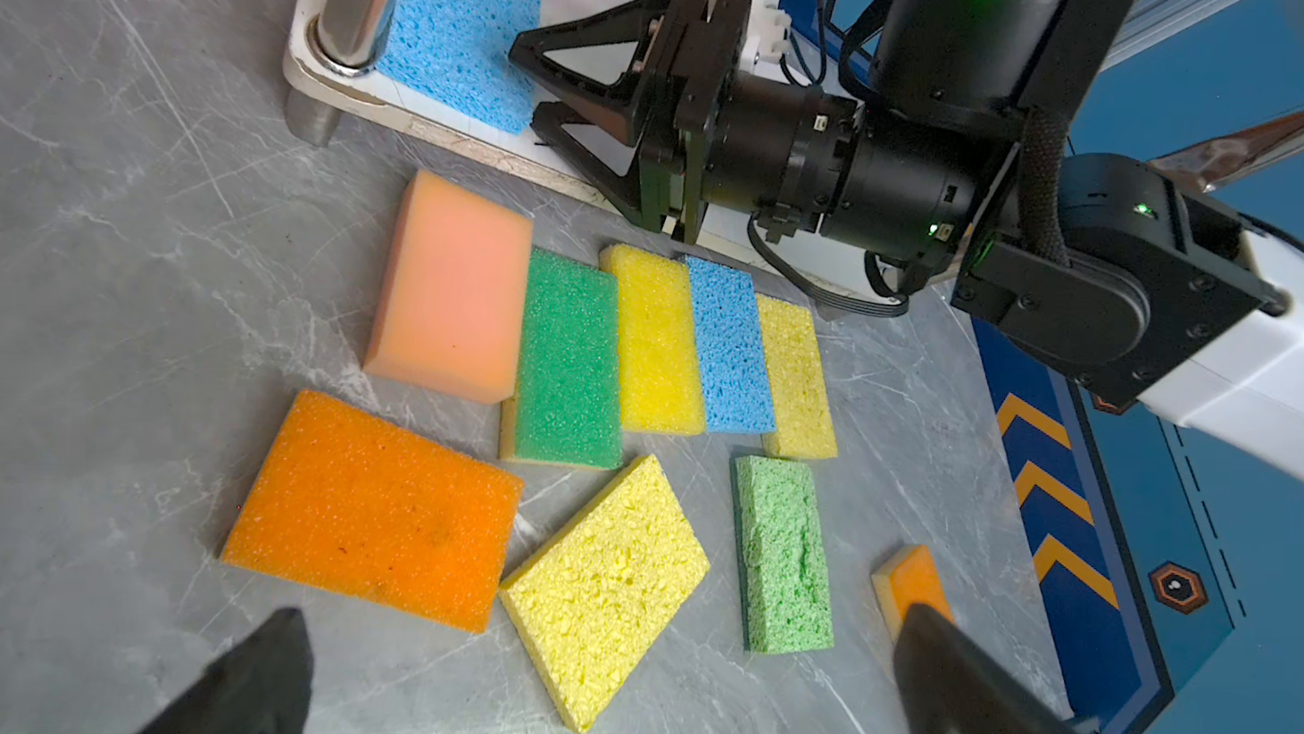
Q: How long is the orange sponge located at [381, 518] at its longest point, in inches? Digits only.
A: 4.4
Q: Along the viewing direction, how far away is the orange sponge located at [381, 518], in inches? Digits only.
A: 10.3
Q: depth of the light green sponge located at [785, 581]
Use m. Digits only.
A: 0.407
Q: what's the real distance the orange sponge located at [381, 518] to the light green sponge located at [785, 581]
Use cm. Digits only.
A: 27.8
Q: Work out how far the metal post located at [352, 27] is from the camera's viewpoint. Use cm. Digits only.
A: 25.3
